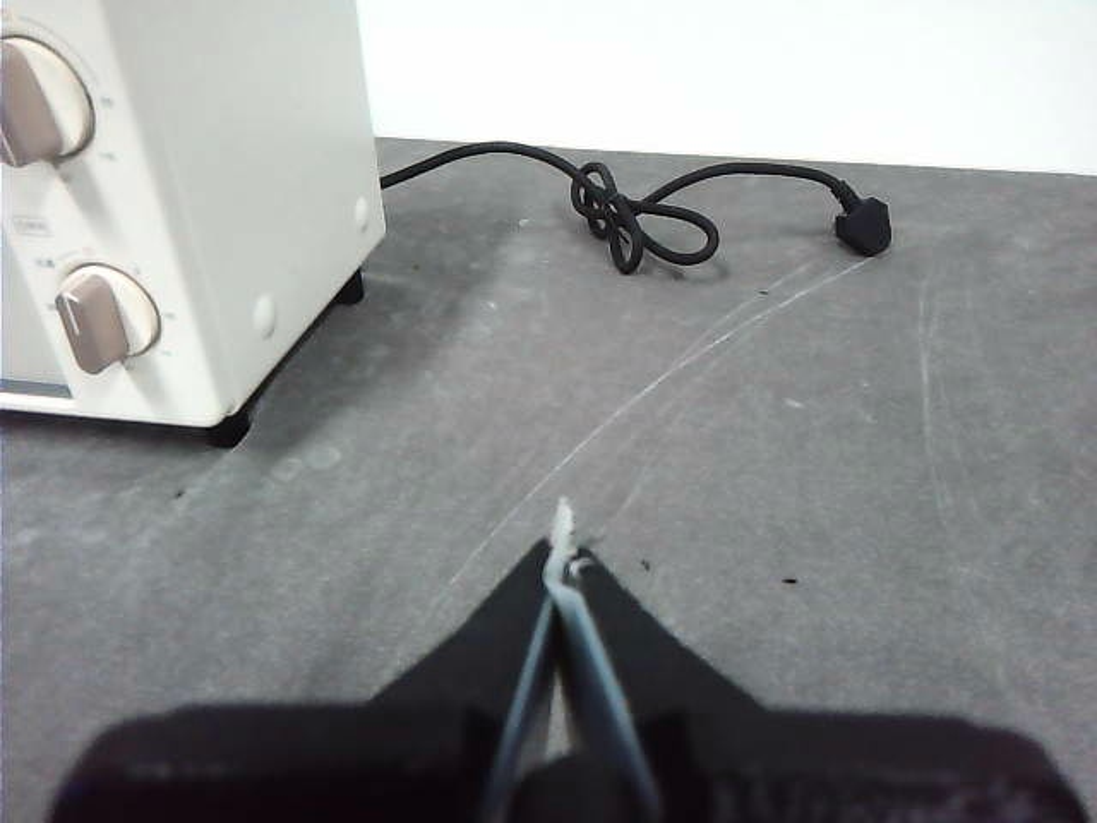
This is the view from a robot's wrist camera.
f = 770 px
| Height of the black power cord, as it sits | 3.9cm |
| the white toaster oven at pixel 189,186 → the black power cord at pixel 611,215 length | 29.4cm |
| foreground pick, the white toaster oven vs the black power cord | the white toaster oven |
